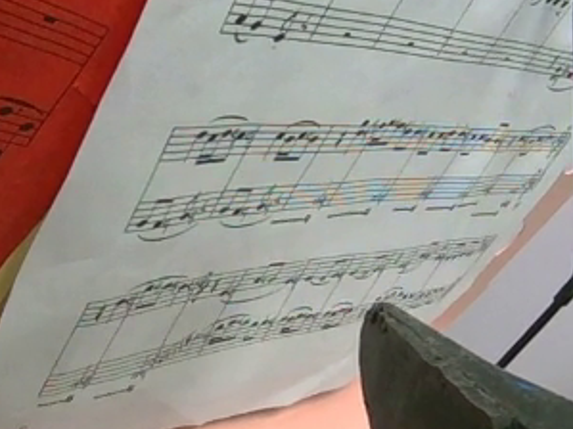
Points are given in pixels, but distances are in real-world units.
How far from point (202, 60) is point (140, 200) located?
0.029 metres

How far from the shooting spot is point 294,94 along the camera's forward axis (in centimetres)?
15.6

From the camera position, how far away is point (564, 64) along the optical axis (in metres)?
0.224

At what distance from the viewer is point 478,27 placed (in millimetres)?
182

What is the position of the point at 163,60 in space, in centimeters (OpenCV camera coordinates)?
(-1.9, -2.4, 12.8)

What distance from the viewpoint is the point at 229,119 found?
148 mm

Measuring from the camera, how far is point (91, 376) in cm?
17.8

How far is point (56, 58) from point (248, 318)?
0.109m

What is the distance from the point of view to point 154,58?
12.6 cm

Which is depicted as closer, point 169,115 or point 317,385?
point 169,115

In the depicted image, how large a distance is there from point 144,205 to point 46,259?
0.020 metres

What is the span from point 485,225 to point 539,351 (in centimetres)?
56.4

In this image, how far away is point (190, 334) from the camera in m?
0.195

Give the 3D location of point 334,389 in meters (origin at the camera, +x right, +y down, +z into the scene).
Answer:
(0.015, 0.058, 0.280)

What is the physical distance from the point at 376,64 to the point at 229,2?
0.046 meters

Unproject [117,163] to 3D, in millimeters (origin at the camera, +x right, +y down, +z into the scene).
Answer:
(-29, -9, 137)

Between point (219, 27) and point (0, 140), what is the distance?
39 mm

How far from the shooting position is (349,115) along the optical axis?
173mm

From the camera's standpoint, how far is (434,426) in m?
0.111
